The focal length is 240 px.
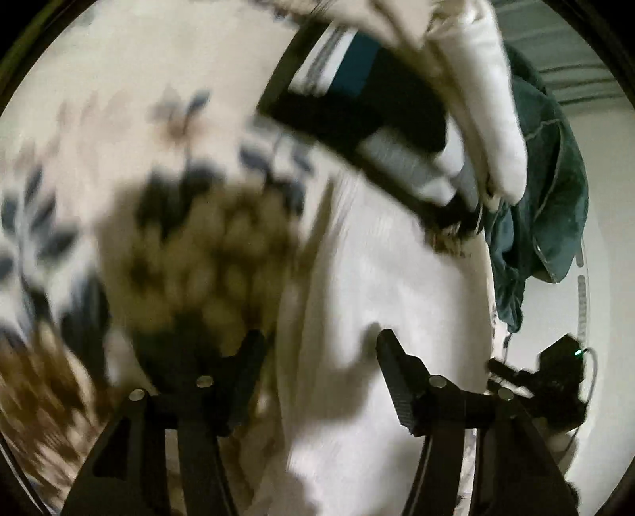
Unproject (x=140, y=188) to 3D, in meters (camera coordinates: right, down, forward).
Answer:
(-0.081, -0.036, 0.084)

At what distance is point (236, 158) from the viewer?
0.113 m

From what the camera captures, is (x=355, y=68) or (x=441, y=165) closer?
(x=355, y=68)

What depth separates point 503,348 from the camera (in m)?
0.557

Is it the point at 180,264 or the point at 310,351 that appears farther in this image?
the point at 310,351

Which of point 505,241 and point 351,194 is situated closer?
point 351,194

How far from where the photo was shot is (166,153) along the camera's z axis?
9.1cm

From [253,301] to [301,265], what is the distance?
34mm

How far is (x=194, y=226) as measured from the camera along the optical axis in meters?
0.101

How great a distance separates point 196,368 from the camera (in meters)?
0.095

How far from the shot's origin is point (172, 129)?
9.1cm

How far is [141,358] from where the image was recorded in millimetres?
80

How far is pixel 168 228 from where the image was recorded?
9.3cm

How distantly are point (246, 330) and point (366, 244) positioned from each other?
0.322 feet

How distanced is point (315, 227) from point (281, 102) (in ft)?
0.270

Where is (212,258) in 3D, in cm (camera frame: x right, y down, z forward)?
(-4.9, -0.4, 10.6)

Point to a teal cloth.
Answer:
[551,199]

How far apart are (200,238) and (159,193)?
3.0cm

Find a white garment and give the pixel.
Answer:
(380, 286)
